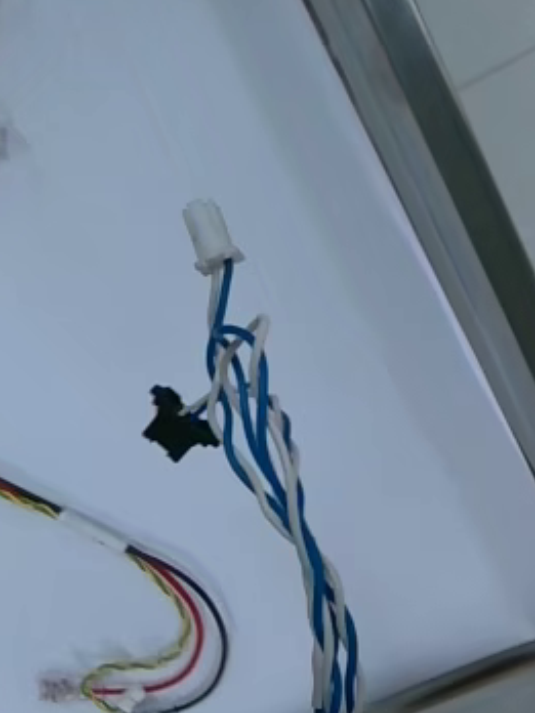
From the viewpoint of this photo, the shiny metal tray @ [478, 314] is 234 mm away.
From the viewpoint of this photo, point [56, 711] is 275 mm away.
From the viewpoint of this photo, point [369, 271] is 246 mm away.
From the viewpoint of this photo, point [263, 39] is 245 mm away.
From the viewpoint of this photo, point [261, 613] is 261 mm away.
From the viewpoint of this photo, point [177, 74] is 249 mm away.
